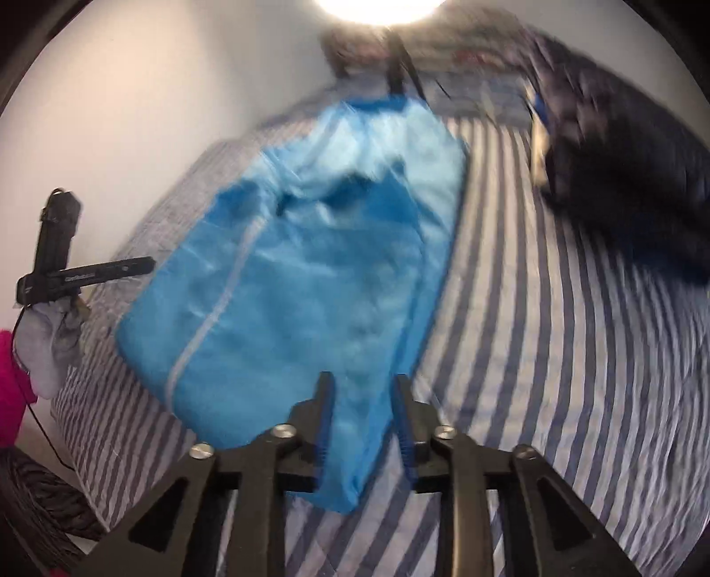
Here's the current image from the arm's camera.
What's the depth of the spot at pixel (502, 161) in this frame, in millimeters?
271 mm.
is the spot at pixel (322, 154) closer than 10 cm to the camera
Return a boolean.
False
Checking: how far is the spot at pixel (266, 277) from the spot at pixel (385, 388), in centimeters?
13.1 cm.
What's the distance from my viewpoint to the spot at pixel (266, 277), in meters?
0.218 m.
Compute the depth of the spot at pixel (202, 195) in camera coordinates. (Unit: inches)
14.6 in.
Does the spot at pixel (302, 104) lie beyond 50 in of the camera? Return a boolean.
False
